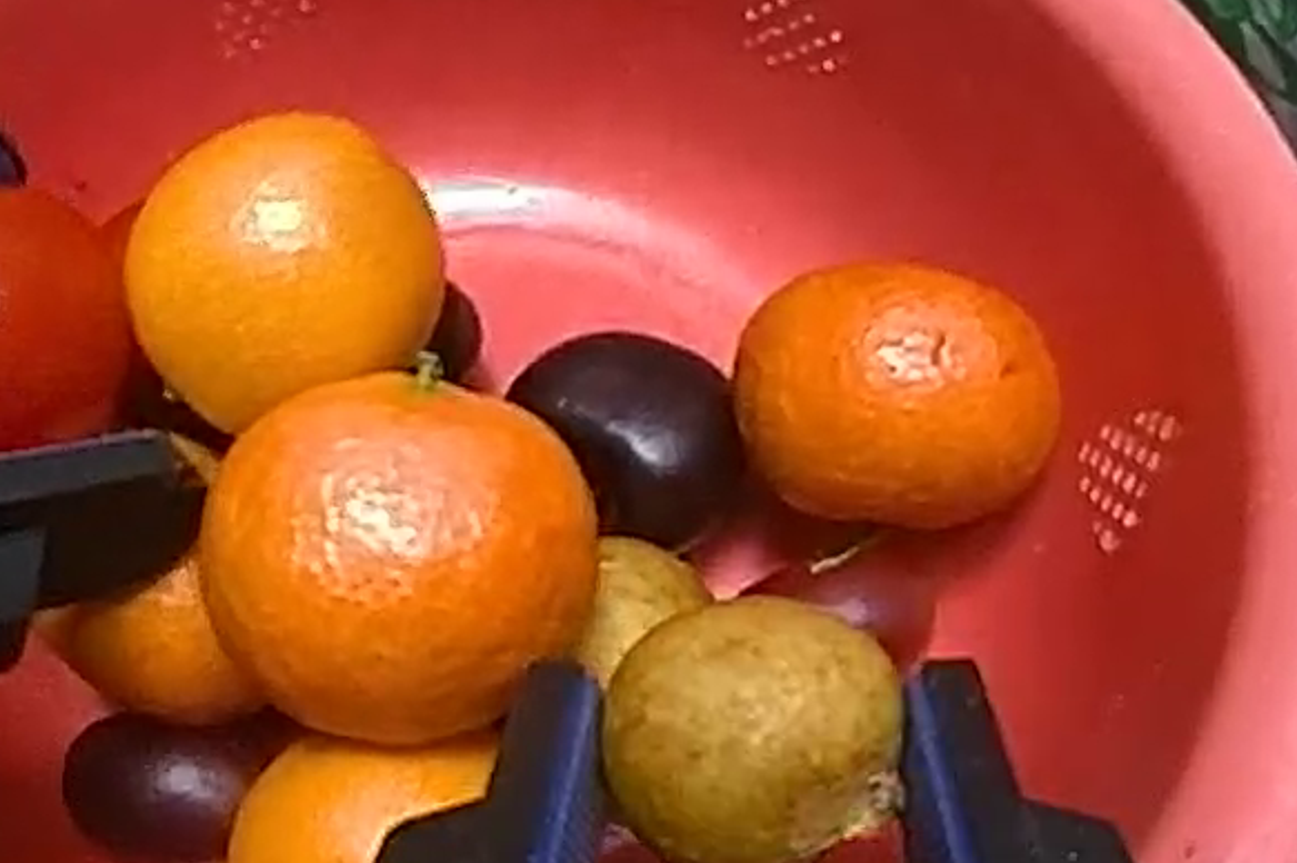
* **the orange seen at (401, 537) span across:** 38 millimetres
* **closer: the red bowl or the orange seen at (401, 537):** The orange
